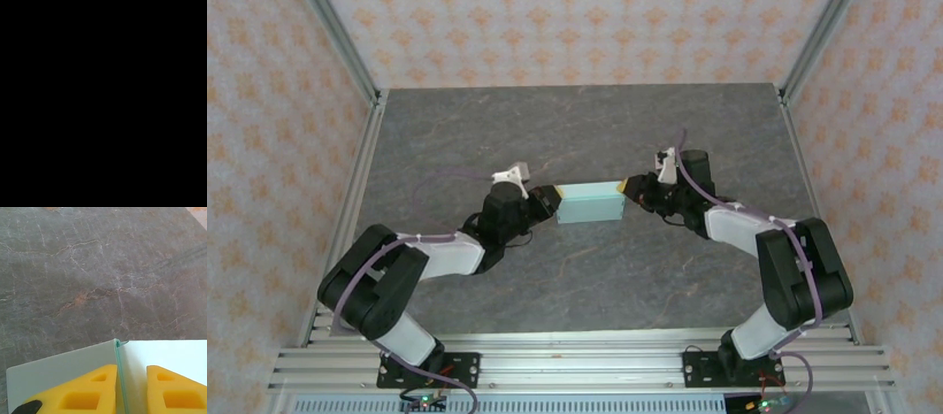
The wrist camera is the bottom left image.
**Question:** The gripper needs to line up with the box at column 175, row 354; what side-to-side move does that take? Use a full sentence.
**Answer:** Lining my fingers up with the box at column 175, row 354 takes a sideways move of 0.9 in to the right.

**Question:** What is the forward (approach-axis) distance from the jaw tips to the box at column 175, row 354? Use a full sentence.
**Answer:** Looking down the gripper's axis, the fingertips are behind the box at column 175, row 354 by 0.9 in.

